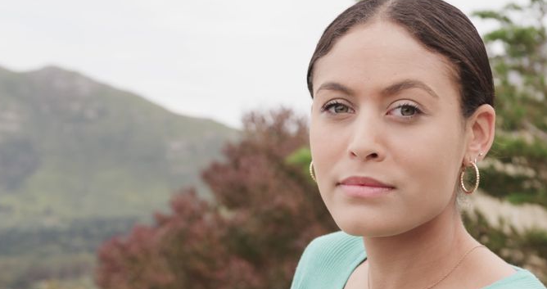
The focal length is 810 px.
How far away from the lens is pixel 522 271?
144cm

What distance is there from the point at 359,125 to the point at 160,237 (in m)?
11.3

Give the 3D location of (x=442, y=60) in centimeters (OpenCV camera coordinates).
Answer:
(28, -14, 139)

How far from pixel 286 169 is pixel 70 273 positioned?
48778 mm

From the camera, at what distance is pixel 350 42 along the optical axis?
143 centimetres

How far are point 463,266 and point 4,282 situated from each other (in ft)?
197

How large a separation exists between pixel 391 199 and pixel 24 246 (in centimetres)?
7617

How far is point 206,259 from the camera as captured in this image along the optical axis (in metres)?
11.5

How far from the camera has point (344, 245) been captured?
6.58 ft

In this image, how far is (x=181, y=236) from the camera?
12134mm

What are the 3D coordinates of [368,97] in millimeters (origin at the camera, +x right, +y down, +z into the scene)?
(162, -79, 1404)

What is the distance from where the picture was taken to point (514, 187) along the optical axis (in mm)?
9192

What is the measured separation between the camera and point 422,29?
139 centimetres

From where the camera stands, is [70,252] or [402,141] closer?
[402,141]

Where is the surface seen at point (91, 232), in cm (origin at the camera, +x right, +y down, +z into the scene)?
(-1728, 838, 7613)

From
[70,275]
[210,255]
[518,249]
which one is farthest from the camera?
[70,275]

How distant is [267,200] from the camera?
10799mm

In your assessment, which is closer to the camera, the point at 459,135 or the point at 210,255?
the point at 459,135

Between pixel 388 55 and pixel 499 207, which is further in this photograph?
pixel 499 207

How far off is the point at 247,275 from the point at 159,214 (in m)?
3.38

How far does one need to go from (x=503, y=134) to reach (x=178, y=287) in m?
5.19

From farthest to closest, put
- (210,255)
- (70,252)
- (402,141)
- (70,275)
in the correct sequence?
(70,252)
(70,275)
(210,255)
(402,141)

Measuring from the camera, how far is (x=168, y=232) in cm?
1226
